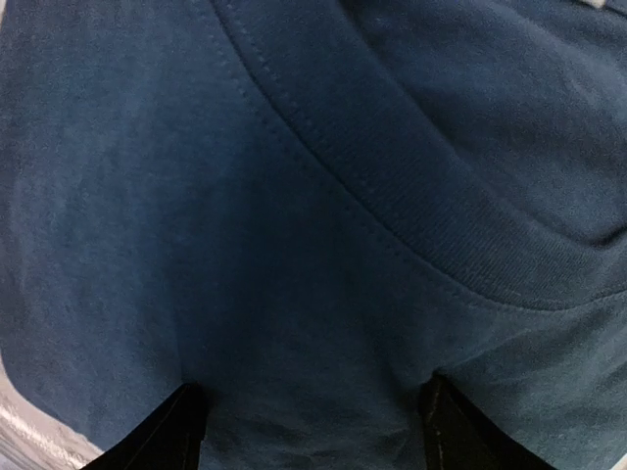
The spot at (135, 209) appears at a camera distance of 0.082 m.
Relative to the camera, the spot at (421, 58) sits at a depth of 0.065 m.
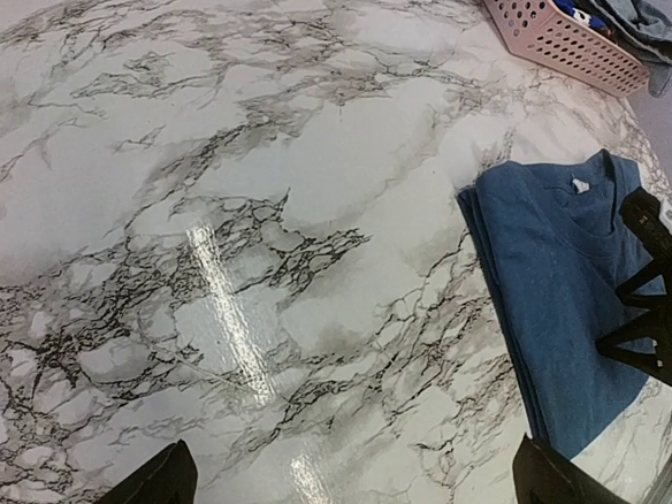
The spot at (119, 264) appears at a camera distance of 0.190 m.
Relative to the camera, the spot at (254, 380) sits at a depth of 0.198 m.
